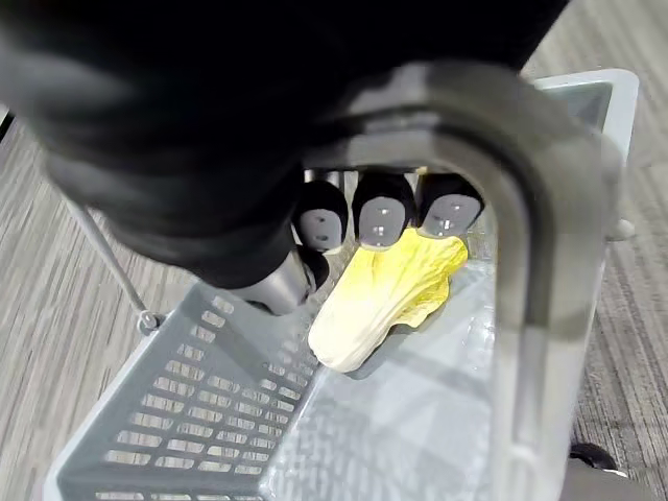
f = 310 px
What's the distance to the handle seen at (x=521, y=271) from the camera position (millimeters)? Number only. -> 55
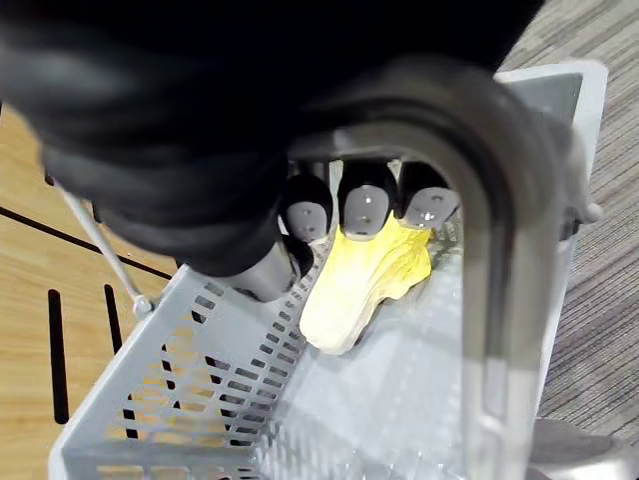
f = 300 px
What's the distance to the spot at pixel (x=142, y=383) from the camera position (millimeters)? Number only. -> 240
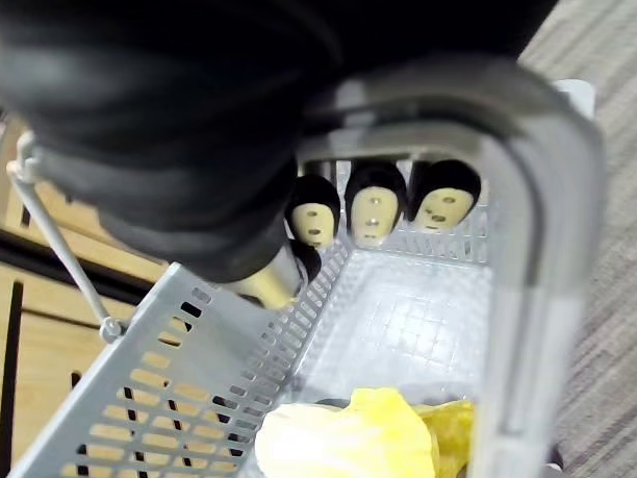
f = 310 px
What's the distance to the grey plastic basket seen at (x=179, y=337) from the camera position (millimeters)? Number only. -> 237
